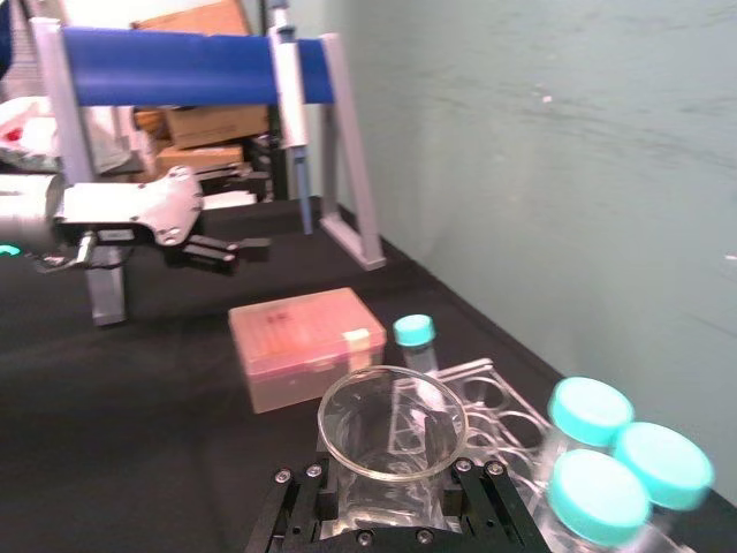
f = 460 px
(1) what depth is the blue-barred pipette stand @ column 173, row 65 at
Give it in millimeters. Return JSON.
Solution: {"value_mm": 437}
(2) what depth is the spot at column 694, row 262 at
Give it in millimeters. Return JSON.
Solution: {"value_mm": 553}
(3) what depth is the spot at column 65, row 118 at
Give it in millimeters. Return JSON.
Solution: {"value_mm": 403}
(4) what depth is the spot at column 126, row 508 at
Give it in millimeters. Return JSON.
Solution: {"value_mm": 288}
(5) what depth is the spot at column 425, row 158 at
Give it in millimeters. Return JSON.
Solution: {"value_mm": 1018}
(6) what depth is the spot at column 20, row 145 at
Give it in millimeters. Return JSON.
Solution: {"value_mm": 1106}
